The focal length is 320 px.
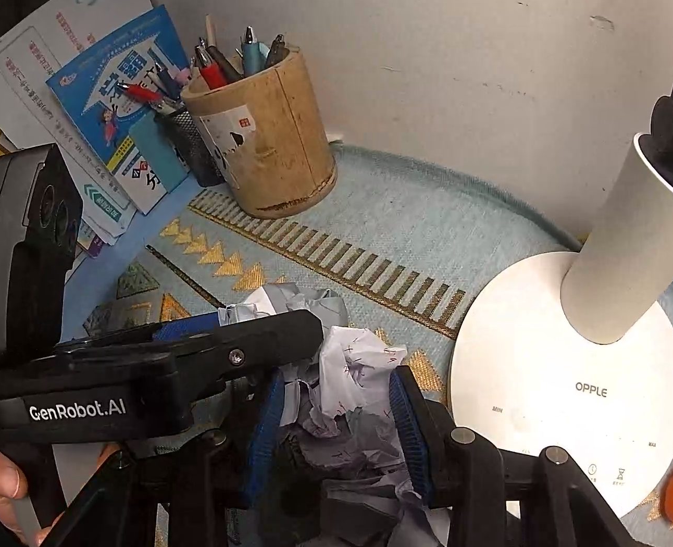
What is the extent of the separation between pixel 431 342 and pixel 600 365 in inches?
3.56

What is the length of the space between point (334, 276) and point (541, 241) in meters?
0.14

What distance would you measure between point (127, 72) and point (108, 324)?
0.826 ft

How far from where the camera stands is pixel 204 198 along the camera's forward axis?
0.940 ft

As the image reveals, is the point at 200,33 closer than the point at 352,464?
No

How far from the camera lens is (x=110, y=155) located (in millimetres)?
259

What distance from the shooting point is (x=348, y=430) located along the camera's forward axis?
12.4 cm

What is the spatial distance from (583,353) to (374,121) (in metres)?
0.20

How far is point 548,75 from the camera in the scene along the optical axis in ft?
0.37

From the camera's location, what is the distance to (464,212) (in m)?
0.20

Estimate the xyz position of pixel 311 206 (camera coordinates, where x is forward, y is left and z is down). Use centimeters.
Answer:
(23.7, 1.9, -5.1)

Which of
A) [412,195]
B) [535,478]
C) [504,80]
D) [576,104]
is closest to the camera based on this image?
[535,478]

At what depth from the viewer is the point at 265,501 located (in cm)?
12.6

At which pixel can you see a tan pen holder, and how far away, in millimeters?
(268, 148), 195 millimeters

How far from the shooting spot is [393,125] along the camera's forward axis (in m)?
0.21

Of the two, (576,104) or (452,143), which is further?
(452,143)

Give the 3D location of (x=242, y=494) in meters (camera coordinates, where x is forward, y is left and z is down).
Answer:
(0.060, 0.022, 0.051)

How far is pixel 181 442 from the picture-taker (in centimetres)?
15.3
